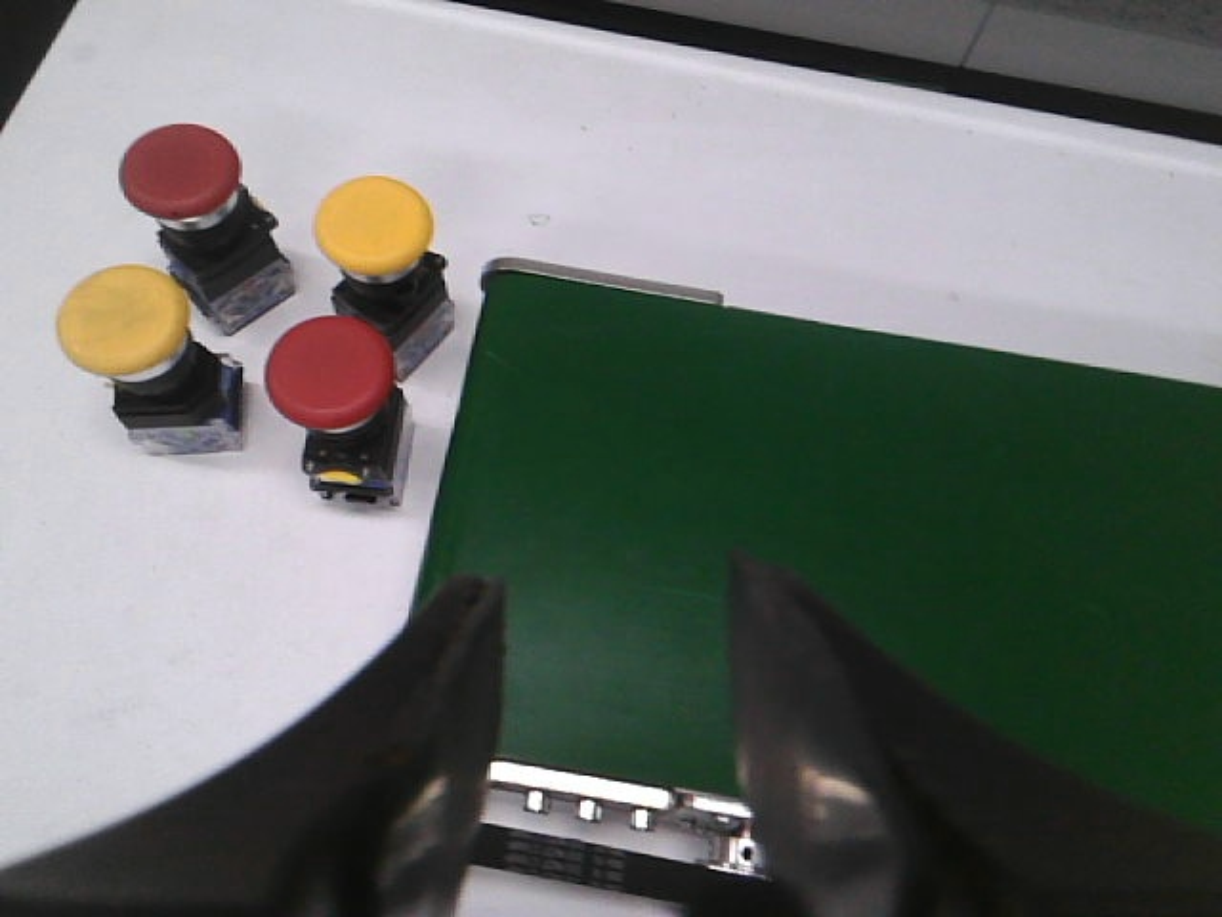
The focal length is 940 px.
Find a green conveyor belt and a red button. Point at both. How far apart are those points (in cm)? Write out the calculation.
Green conveyor belt: pixel (1007, 514), depth ≈ 29.1 cm
Red button: pixel (333, 363), depth ≈ 28.6 cm
Gap across the image ≈ 21.1 cm
Depth gap = 29.1 - 28.6 = 0.5 cm
Distance = √(gap across the image² + depth gap²) = √(21.1² + 0.5²) = 21.1 cm
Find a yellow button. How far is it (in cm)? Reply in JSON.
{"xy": [121, 323], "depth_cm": 28.6}
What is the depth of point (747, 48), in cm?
46.0
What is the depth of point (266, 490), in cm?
34.4
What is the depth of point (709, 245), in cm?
40.9
